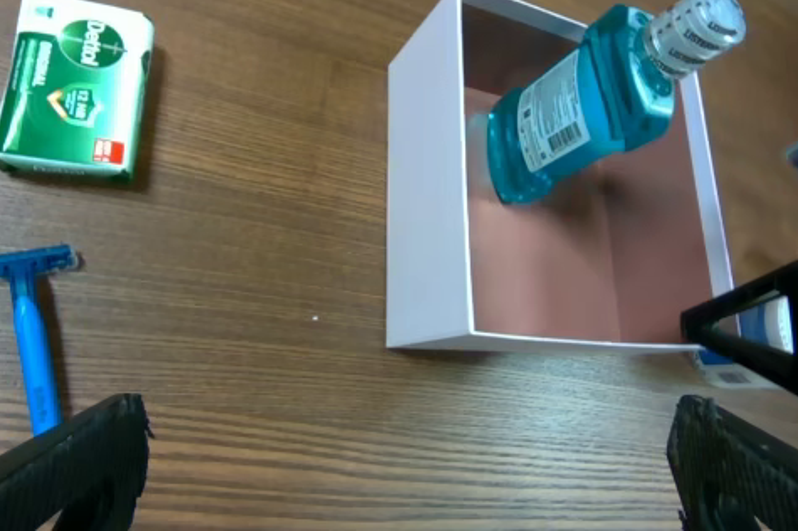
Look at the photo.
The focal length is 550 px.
Q: left or right of the gripper, the green box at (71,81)?
A: That's left.
Q: Using the camera on my hand, how far up or down is the green box from where I point?
A: A correction of 2.3 cm up.
Q: My fingers vs the blue razor: how far apart, left to right?
A: 16.1 cm left, approximately.
Q: Teleop check — nudging the hand 40 cm forward, would it still be short of the green box? True or false?
A: false
Q: If the end effector travels 37 cm straight along where it's pointed, does it stop short of the container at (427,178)? True or false?
A: false
Q: How far do I need to slide sideways to line up with the container?
A: Probably 0.9 cm right.
